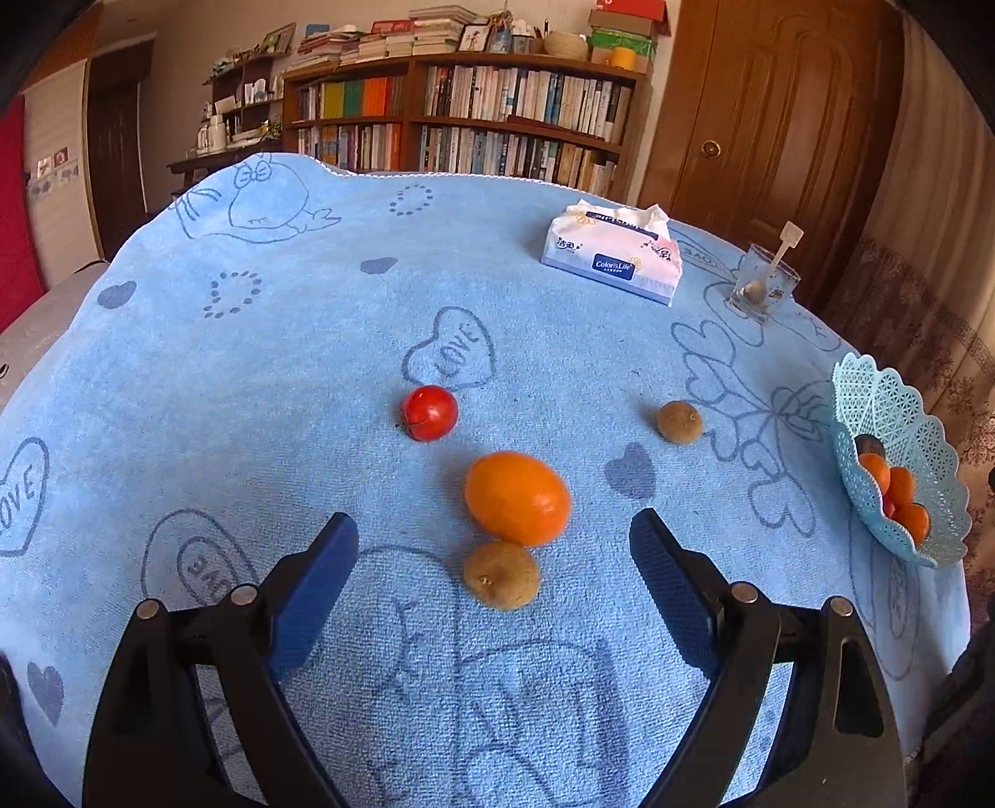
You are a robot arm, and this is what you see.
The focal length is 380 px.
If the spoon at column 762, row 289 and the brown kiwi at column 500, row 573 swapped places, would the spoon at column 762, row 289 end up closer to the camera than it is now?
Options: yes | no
yes

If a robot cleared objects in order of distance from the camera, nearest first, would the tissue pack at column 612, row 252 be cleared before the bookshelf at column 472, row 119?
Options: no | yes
yes

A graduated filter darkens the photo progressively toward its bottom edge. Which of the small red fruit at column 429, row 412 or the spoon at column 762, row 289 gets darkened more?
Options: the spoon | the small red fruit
the small red fruit

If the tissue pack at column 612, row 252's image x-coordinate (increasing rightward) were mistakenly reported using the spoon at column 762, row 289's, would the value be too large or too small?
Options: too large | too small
too large

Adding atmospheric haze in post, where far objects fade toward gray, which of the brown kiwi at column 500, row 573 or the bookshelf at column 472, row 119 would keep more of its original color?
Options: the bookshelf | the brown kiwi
the brown kiwi

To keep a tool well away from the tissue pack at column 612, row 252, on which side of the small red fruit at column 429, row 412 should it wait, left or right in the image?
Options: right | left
left

